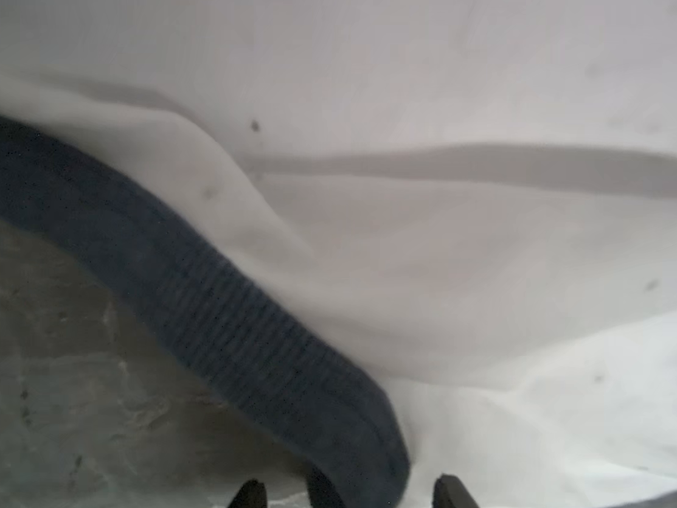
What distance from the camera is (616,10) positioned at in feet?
0.28

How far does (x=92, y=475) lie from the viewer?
0.10 meters

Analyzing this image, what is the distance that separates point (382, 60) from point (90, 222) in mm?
66

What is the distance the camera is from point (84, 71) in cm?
8.0

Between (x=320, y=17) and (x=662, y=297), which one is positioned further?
(x=662, y=297)

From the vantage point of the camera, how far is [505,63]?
0.09 m

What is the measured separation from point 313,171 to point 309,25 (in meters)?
0.03

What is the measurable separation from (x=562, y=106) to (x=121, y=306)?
0.348ft

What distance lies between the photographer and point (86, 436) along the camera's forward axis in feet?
0.33

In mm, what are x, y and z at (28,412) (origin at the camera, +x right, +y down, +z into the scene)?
(-73, 35, 97)

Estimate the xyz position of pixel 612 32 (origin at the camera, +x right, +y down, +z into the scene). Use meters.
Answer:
(0.058, -0.043, 0.086)

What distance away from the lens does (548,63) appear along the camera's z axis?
0.09m

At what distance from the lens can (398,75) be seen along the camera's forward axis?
3.31 inches

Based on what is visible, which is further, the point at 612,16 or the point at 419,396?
the point at 419,396

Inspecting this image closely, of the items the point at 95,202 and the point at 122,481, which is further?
the point at 122,481

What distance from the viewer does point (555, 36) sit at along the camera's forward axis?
0.279 ft

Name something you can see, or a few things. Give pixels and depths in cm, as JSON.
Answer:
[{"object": "navy strap", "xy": [210, 306], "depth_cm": 9.1}]
